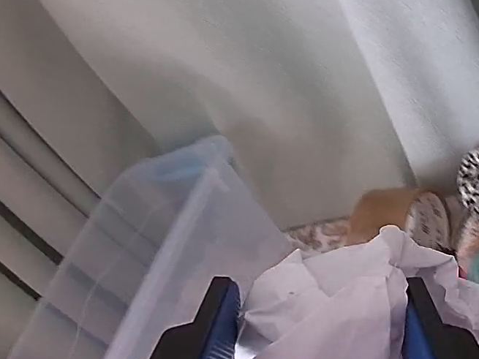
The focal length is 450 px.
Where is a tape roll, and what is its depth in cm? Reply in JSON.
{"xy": [419, 213], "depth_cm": 35.5}
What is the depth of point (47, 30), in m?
0.399
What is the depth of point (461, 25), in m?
0.266
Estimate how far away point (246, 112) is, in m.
0.413
